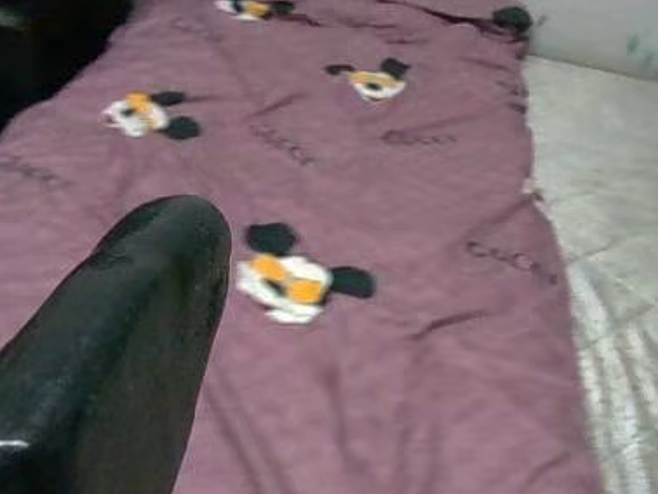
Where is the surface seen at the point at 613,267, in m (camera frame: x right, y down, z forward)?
(0.322, 0.024, 0.780)

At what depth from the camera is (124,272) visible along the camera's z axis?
0.256 feet

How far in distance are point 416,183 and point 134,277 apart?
2.489 feet

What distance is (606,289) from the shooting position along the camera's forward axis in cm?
74.5

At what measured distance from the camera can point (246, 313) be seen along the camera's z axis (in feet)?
2.045

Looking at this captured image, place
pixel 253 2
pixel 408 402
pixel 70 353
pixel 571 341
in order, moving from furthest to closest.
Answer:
1. pixel 253 2
2. pixel 571 341
3. pixel 408 402
4. pixel 70 353

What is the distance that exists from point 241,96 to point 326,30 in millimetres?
277

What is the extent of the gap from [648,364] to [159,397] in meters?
0.671

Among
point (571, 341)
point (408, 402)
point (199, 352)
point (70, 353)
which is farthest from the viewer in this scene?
point (571, 341)

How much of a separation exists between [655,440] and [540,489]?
0.520 ft

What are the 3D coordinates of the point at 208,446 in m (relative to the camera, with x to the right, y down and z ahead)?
(-0.082, 0.137, 0.514)

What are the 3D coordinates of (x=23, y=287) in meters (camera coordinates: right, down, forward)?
(-0.249, 0.032, 0.620)

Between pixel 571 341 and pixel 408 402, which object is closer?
pixel 408 402

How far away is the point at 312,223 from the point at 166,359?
2.167ft

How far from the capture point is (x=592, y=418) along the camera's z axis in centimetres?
59.9

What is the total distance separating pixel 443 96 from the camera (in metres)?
1.005

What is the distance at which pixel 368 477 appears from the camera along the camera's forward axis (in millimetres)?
506

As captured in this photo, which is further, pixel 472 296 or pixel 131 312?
pixel 472 296

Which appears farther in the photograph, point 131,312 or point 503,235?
point 503,235

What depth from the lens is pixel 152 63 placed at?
3.199 feet

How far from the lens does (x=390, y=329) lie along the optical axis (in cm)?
62.7

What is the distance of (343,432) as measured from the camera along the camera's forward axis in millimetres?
536

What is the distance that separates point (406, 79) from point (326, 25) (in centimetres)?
19.7
